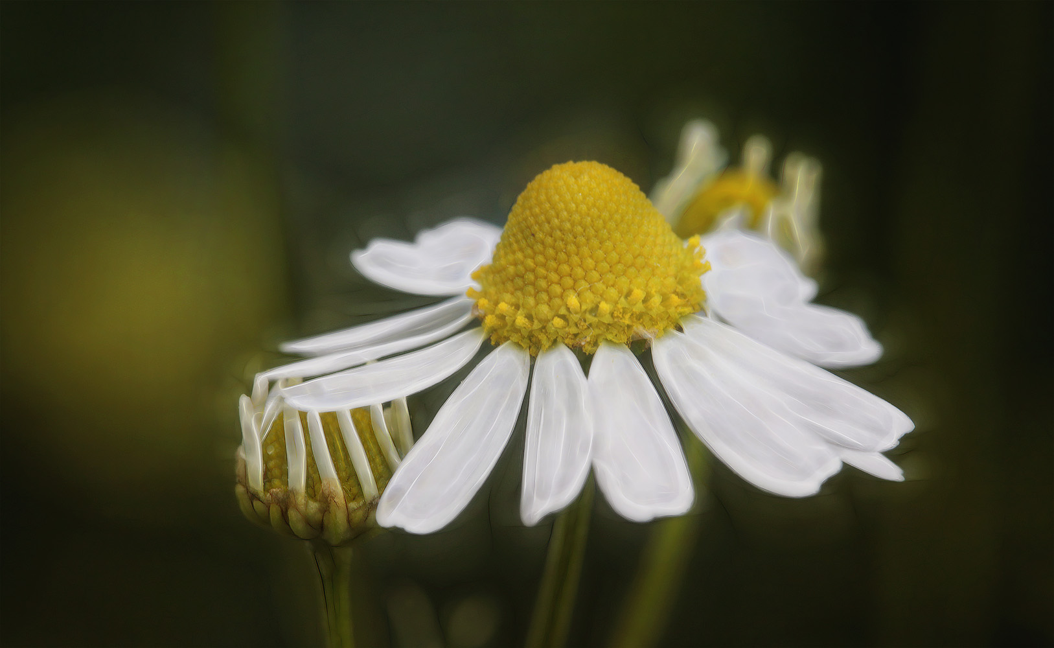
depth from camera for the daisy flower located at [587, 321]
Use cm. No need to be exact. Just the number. 3
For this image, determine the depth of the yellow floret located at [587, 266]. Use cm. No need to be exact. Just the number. 3
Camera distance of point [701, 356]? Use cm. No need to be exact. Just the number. 3
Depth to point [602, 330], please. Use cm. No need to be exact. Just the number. 3
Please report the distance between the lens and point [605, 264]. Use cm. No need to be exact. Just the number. 3
